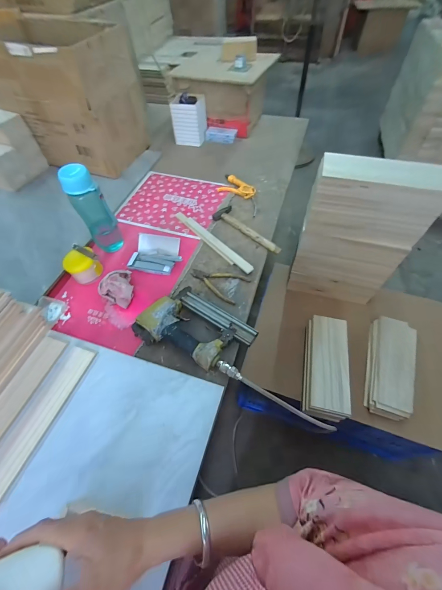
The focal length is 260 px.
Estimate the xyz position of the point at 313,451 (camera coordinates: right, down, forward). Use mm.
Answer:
(360, 607, 1005)

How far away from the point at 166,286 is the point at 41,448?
1.338 ft

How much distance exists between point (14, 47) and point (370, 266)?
115.4 centimetres

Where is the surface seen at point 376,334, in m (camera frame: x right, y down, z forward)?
(0.487, 0.125, 0.811)

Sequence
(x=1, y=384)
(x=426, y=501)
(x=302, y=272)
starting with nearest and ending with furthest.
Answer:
(x=1, y=384) < (x=302, y=272) < (x=426, y=501)

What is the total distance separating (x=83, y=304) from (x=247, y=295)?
16.55 inches

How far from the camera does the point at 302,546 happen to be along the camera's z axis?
0.20 meters

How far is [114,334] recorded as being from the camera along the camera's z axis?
0.61 metres

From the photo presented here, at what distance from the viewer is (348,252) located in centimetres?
76.9

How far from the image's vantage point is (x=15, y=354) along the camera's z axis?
539mm

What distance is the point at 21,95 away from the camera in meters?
0.78

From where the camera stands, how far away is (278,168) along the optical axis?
3.125 ft

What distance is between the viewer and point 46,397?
1.670 ft

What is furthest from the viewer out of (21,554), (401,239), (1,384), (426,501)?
(426,501)

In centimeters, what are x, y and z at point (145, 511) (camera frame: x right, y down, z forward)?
(-11.7, 33.6, 40.2)

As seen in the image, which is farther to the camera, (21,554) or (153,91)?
(153,91)

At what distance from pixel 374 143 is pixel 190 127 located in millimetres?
2049

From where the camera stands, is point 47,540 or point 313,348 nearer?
point 47,540

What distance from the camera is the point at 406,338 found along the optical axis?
815 mm

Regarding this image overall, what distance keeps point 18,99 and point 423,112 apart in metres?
2.04

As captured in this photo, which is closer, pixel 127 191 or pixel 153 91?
pixel 127 191

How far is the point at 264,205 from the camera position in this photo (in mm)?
839

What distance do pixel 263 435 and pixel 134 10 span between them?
265.3 centimetres
